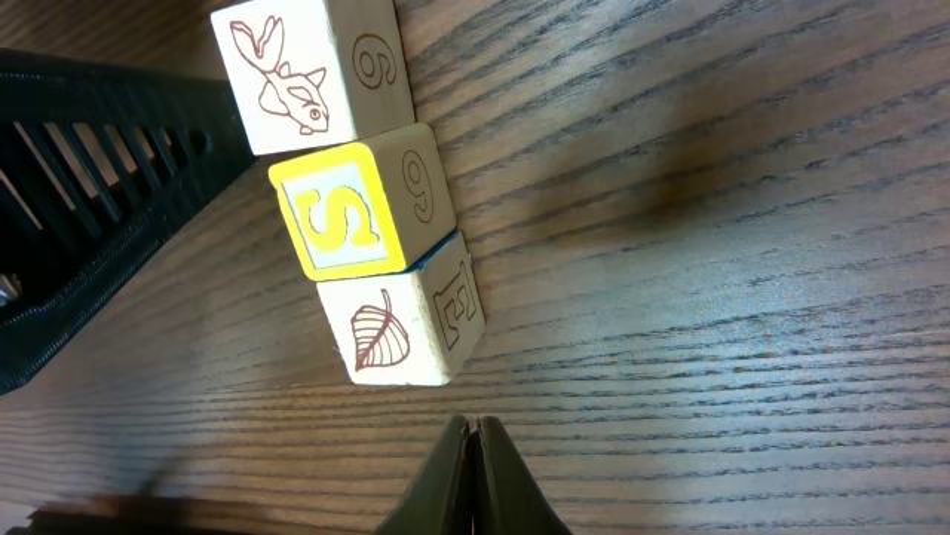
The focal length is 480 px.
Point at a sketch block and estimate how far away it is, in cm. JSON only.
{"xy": [312, 51], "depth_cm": 9.8}
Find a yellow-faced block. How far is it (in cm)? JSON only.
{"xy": [367, 213], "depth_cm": 10.7}
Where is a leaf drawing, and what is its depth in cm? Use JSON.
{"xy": [380, 335], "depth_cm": 11.9}
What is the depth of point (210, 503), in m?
0.249
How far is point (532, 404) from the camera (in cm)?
15.1
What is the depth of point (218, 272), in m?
0.179
